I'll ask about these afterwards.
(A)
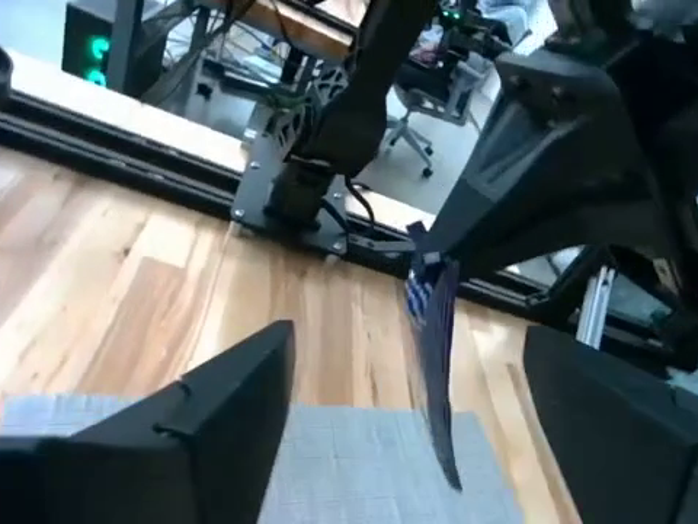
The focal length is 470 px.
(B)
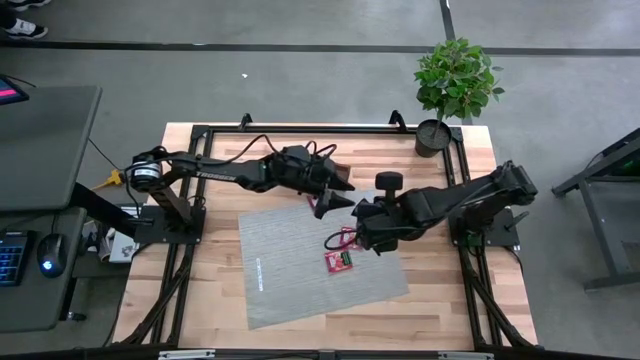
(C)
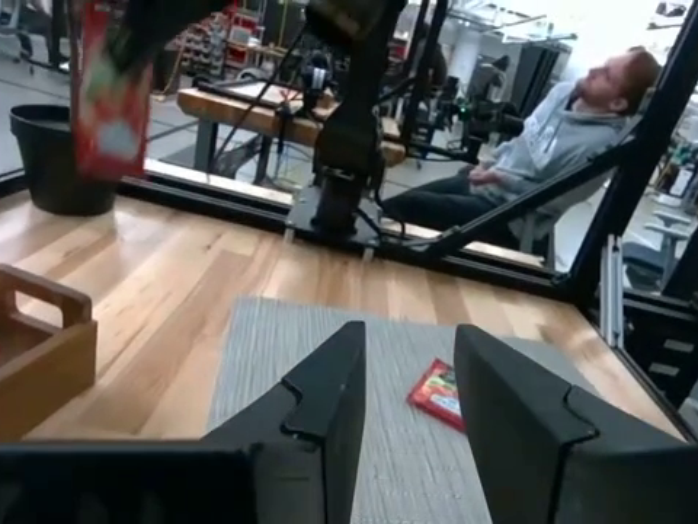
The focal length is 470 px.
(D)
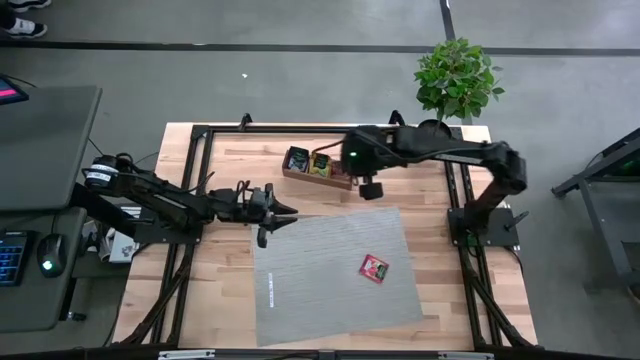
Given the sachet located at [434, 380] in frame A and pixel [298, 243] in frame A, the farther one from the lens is pixel [298, 243] in frame A.
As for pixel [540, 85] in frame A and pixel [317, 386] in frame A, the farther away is pixel [317, 386] in frame A.
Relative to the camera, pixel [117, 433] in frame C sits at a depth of 29.1 centimetres.
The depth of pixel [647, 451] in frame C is 4.4 centimetres.
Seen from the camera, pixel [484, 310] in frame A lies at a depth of 57.7 centimetres.
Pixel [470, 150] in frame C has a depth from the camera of 181.5 centimetres.
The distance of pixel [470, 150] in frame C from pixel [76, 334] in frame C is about 171.8 centimetres.
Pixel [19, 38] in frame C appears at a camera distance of 489.5 centimetres.
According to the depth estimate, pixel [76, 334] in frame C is 29.4 centimetres from the camera.
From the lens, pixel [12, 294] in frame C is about 31.3 centimetres away.
